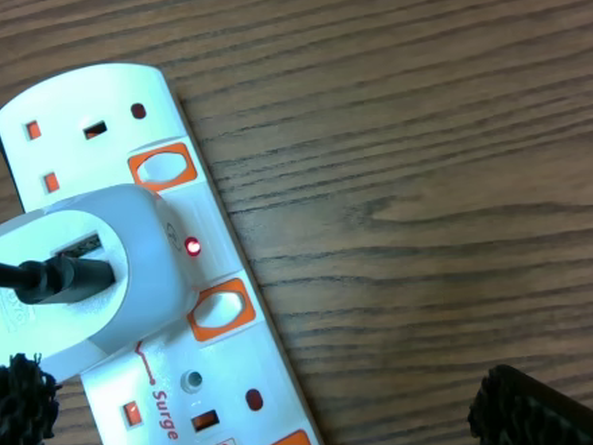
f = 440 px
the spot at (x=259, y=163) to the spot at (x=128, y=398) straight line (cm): 9.9
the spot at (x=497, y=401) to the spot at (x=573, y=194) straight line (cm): 11.4
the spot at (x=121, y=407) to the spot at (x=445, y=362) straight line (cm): 11.5
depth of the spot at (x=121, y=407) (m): 0.140
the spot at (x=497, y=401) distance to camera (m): 0.093
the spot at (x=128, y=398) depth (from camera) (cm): 14.0
